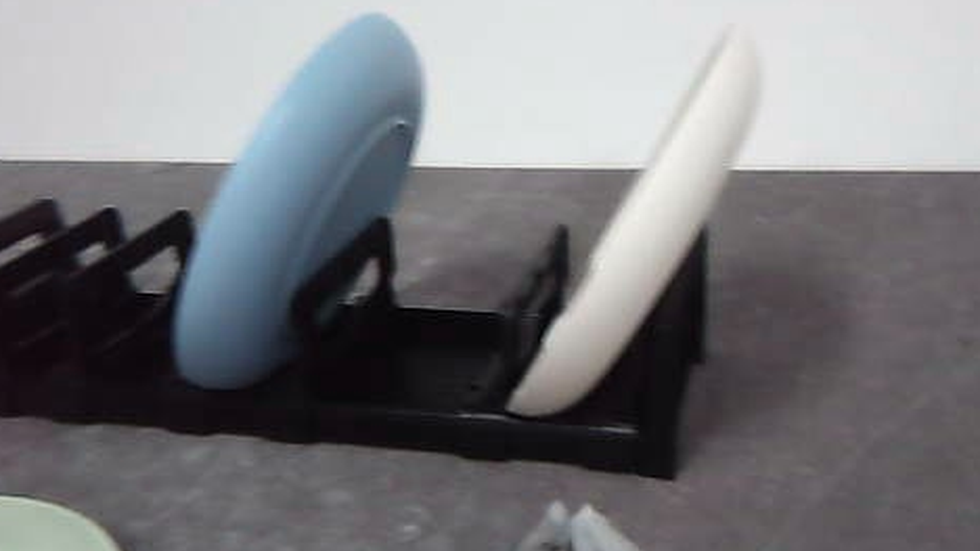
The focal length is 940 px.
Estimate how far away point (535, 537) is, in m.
0.122
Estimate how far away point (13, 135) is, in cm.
89.7
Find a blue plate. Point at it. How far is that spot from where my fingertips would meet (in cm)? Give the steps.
Where the fingertips would meet: at (570, 537), depth: about 13.4 cm
Blue plate: at (319, 170), depth: about 36.8 cm
Forward = object depth - fingertip depth = 36.8 - 13.4 = 23.4 cm
Right of the fingertips: about -9.8 cm
Down from the fingertips: about -9.8 cm
Distance = sqrt(forward^2 + right^2 + down^2) = sqrt(23.4^2 + (-9.8)^2 + (-9.8)^2) = 27.2 cm
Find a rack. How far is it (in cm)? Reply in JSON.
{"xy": [63, 342], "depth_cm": 51.1}
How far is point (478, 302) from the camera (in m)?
0.588
